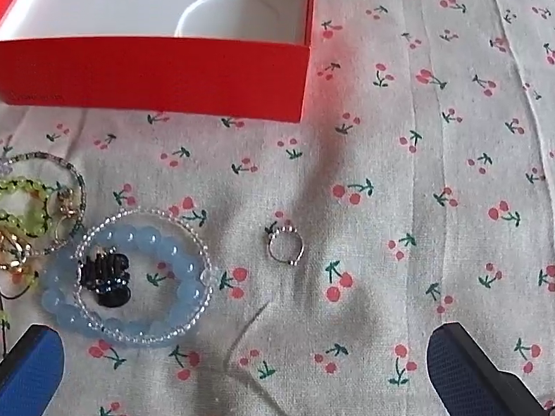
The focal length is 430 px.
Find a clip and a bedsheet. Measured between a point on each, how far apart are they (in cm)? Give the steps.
Clip: pixel (106, 278), depth ≈ 18.5 cm
Bedsheet: pixel (508, 150), depth ≈ 20.1 cm
Gap across the image ≈ 21.2 cm
Depth gap = 20.1 - 18.5 = 1.6 cm
Straight-line distance = √(gap across the image² + depth gap²) = √(21.2² + 1.6²) = 21.3 cm
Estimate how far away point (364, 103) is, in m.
0.215
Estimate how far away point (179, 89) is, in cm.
20.5
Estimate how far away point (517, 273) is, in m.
0.178
